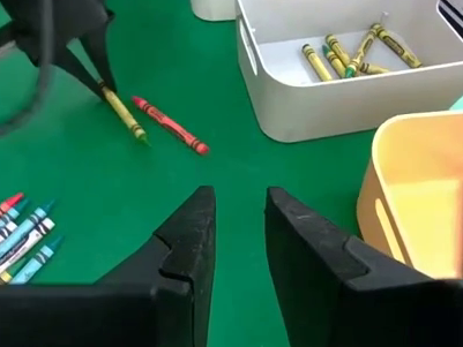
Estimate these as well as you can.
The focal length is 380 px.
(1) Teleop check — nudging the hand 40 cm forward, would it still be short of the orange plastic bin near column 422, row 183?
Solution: no
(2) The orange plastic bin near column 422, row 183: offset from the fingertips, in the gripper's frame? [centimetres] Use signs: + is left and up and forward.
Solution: [-15.4, -7.6, 16.8]
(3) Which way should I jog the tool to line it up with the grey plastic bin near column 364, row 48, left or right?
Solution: right
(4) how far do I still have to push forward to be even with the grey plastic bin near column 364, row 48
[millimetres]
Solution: 288
